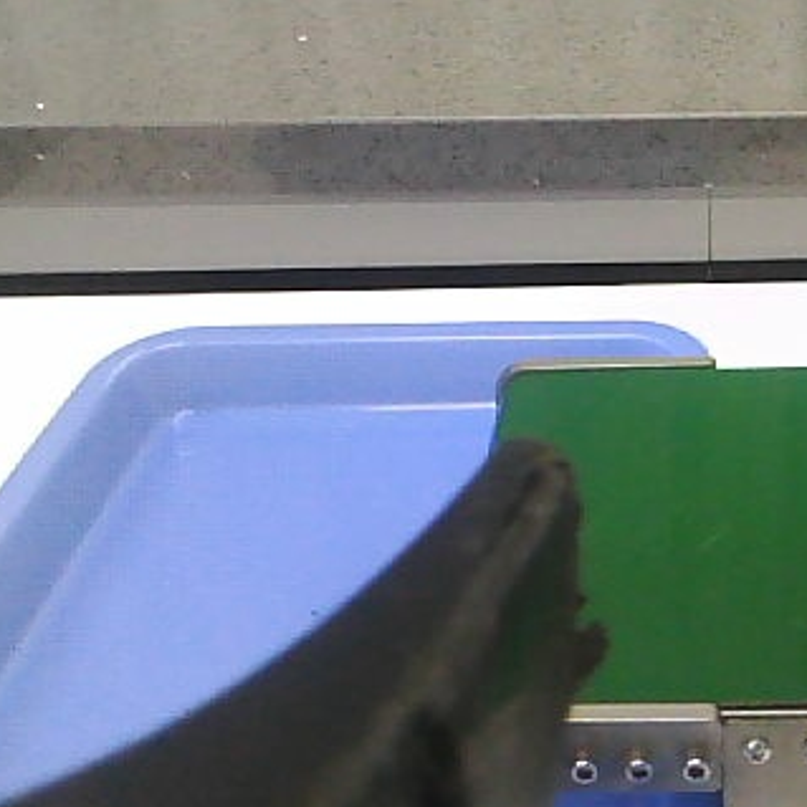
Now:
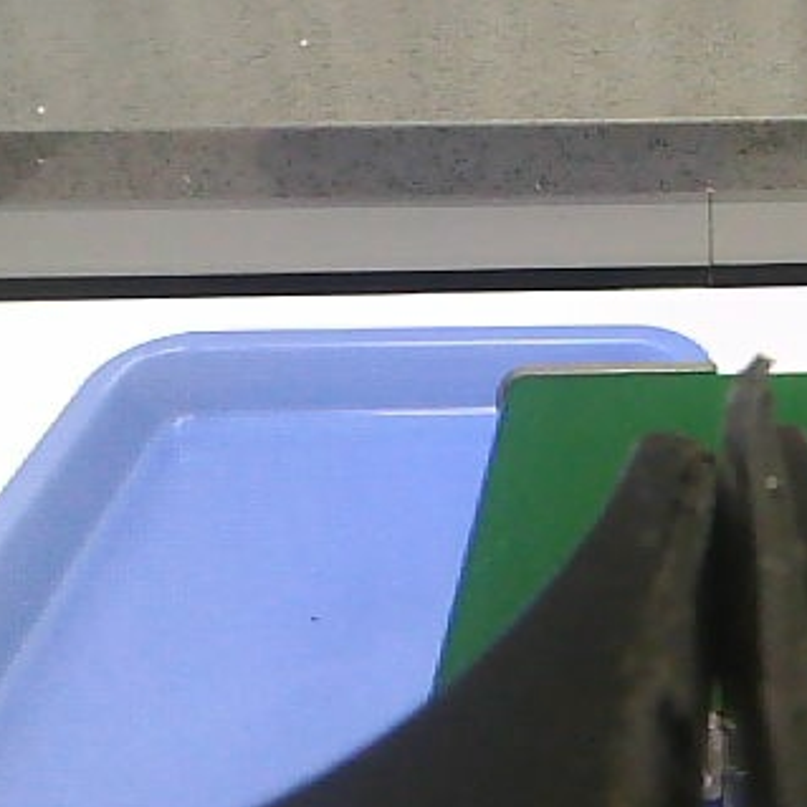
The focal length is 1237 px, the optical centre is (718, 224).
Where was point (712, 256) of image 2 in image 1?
[710, 252]
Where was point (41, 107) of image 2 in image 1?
[40, 103]
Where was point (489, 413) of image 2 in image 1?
[488, 408]
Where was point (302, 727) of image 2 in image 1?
hidden
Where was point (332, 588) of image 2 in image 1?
[332, 583]
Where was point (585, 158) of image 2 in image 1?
[584, 153]
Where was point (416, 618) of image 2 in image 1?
hidden
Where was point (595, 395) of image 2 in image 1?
[595, 390]
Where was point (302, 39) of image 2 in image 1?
[300, 35]
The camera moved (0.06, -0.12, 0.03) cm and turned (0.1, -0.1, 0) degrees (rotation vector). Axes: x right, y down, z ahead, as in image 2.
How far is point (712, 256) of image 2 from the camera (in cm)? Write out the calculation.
Match in image 1: (710, 252)
Lens distortion: small
Corrected for the turn = (710, 252) rotated by (-0.1, 0.1, 0) degrees = (712, 254)
Disparity in y = 254 - 256 = -2 px, too small to triangulate
Estimated depth ~ 63.1 cm
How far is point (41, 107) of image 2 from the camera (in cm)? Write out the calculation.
Match in image 1: (40, 103)
Lens distortion: small
Corrected for the turn = (40, 103) rotated by (-0.1, 0.1, 0) degrees = (43, 105)
Disparity in x = 43 - 41 = 2 px, too small to triangulate
Estimated depth ~ 60.9 cm
